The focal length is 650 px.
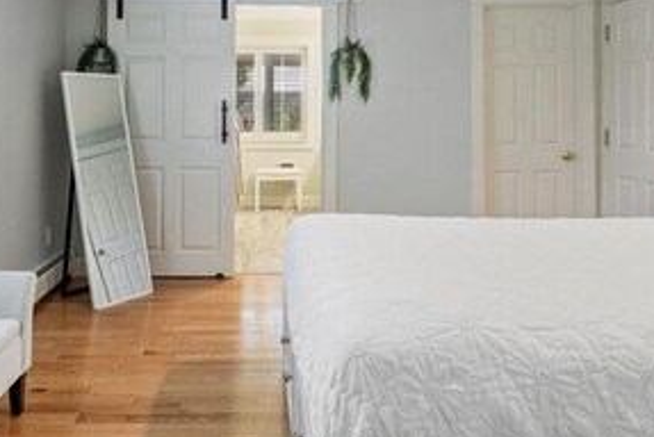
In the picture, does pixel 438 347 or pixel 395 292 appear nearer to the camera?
pixel 438 347

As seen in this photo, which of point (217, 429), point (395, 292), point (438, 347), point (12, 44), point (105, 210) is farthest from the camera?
point (105, 210)

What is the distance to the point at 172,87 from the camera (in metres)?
4.57

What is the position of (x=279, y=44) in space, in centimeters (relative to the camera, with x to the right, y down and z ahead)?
(-58, -208, 748)

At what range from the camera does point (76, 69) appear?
4519mm

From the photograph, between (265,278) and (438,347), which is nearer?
(438,347)

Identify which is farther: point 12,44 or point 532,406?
point 12,44

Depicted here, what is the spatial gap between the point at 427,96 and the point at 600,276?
287cm

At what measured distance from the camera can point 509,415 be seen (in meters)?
1.55

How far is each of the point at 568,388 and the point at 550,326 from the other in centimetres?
14

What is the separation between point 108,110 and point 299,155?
361 cm

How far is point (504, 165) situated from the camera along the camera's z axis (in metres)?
4.95

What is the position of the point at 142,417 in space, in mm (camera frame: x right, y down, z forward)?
(-751, 779, 2721)

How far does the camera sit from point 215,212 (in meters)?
4.75

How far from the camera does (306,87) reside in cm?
763

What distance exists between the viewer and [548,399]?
1566mm

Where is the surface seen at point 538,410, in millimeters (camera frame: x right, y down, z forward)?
(457, 408, 1564)

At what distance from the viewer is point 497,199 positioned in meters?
5.00

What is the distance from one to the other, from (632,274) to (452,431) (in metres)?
0.96

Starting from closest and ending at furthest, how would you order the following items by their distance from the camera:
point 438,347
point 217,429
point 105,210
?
1. point 438,347
2. point 217,429
3. point 105,210

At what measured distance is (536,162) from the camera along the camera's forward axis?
495 cm

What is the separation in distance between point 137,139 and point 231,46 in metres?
0.96

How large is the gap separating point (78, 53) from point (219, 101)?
1097 millimetres
